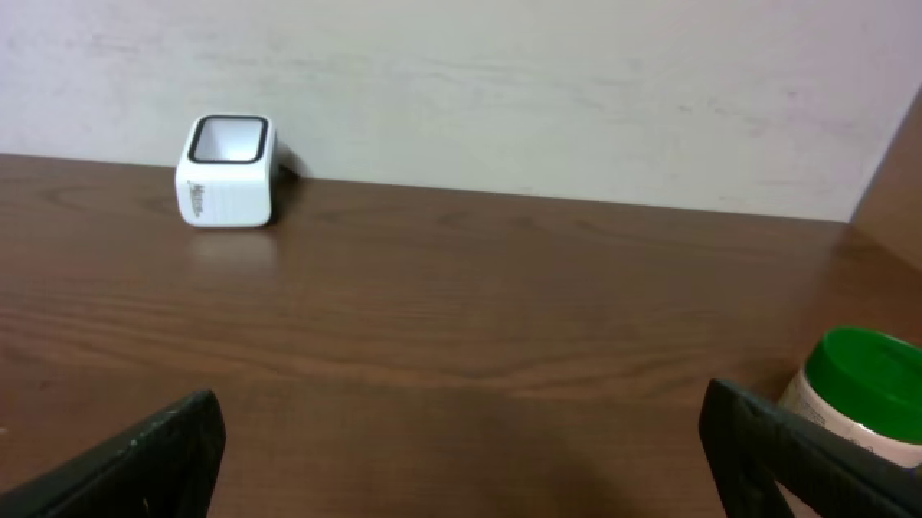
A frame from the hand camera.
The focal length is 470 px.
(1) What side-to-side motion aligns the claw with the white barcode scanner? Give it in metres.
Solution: 0.228 to the left
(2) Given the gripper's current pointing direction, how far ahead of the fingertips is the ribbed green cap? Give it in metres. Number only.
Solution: 0.134
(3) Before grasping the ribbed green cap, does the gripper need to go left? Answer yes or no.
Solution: No
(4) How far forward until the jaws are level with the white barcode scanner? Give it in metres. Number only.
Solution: 0.382
